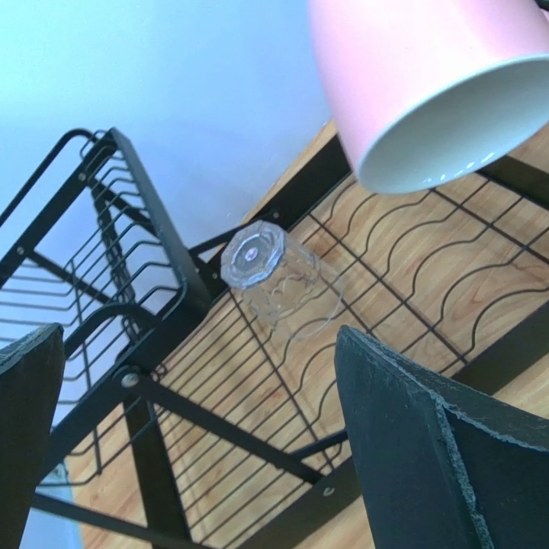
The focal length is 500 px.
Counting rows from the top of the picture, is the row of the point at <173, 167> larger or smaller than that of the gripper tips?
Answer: Smaller
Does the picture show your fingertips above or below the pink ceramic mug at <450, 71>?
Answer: Below
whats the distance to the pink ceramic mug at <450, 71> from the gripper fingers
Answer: Approx. 12.2 cm
